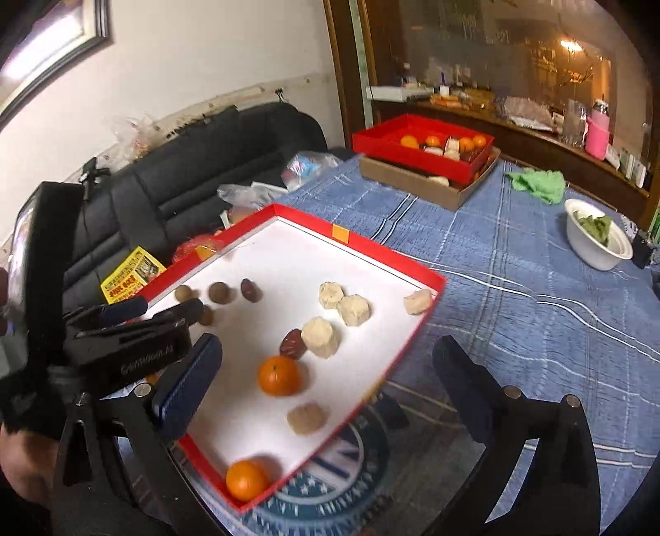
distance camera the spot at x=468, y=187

34 centimeters

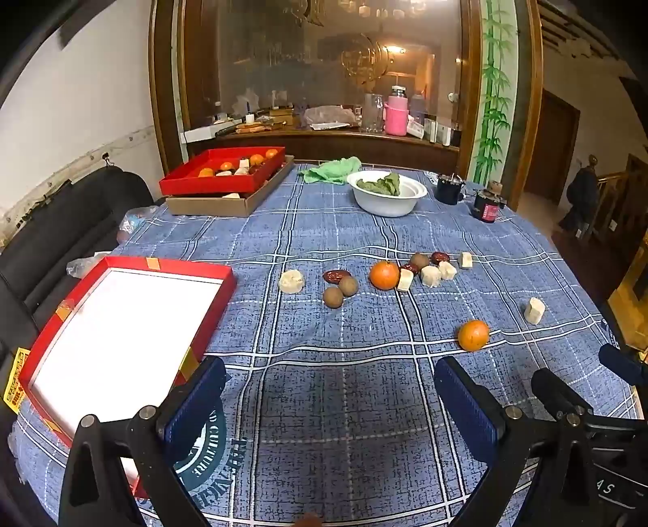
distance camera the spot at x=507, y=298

28 centimeters

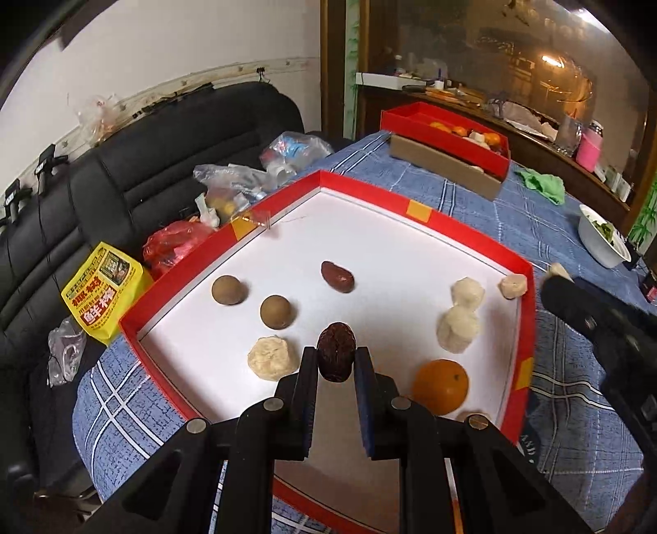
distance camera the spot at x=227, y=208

70 centimeters

